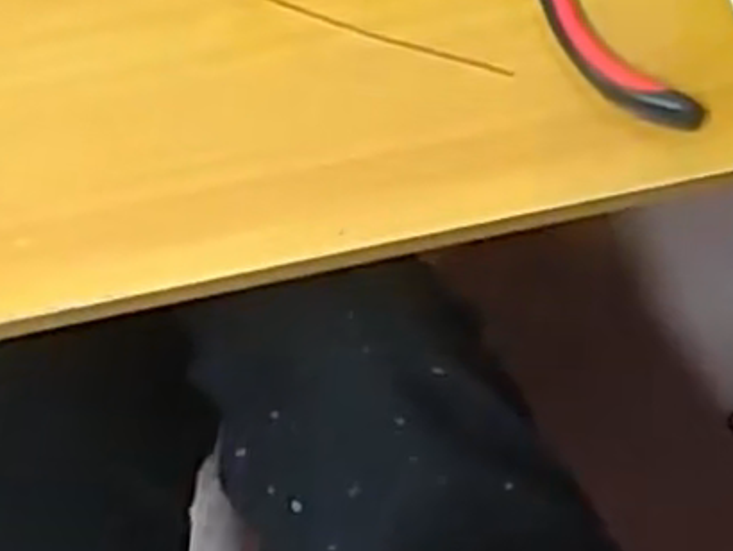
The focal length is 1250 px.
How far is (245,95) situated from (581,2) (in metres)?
0.107

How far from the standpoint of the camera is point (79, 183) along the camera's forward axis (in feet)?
1.238

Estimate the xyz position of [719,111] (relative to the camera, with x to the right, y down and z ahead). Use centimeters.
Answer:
(10.4, -4.8, 35.9)

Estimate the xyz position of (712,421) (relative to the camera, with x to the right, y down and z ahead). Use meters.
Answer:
(0.235, 0.099, 0.843)

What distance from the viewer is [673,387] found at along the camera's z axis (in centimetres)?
85.2

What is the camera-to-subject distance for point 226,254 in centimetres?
37.2

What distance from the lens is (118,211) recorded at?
14.76 inches

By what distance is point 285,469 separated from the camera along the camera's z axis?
45.3 centimetres

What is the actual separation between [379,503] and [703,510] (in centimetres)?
47.4

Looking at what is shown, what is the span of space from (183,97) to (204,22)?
0.082 ft

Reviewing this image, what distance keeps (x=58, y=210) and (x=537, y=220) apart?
141mm

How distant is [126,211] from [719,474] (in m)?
0.579

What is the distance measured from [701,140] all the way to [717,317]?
0.515 metres

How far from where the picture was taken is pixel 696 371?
2.782 feet

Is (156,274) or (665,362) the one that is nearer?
(156,274)

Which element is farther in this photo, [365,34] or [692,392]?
[692,392]

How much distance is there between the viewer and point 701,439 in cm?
84.4

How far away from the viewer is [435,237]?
1.204 ft

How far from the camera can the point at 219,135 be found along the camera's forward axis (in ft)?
1.243

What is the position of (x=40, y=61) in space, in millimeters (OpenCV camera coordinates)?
(-99, -66, 386)

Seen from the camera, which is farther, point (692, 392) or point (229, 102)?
point (692, 392)
